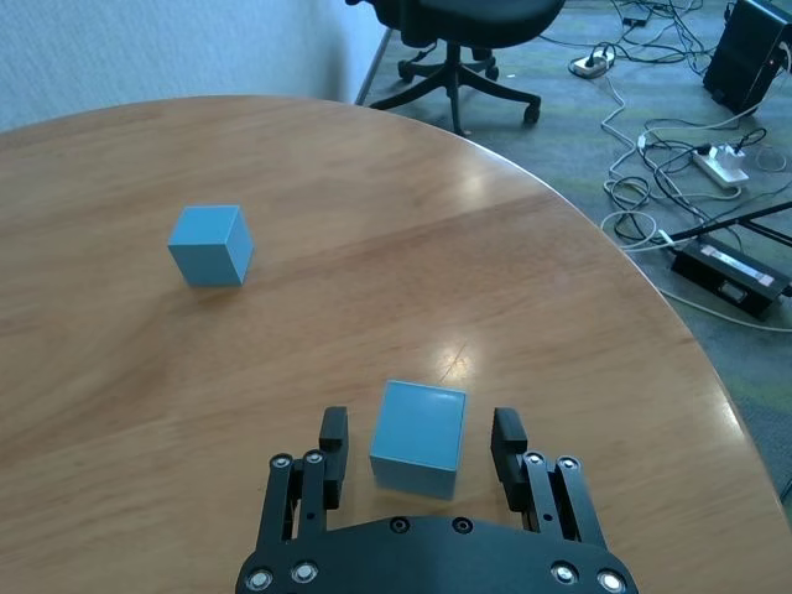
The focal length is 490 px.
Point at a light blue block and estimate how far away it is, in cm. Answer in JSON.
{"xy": [420, 436], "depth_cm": 16.5}
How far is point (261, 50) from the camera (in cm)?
103.7
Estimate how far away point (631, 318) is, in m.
0.23
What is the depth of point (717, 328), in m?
1.12
